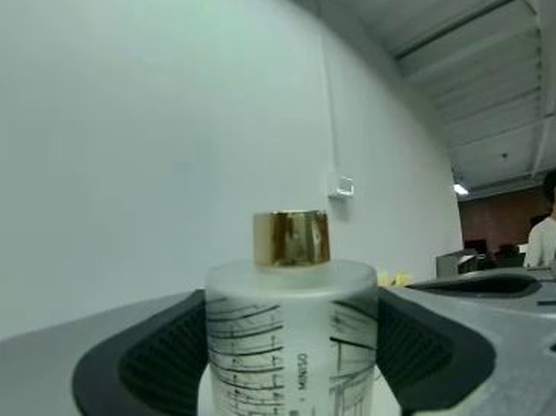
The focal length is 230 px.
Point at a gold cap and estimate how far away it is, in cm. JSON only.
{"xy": [290, 236], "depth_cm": 7.7}
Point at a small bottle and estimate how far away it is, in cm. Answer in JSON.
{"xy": [290, 381], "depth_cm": 5.9}
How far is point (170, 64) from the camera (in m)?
0.468
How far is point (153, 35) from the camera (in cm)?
44.9
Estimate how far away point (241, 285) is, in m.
0.069
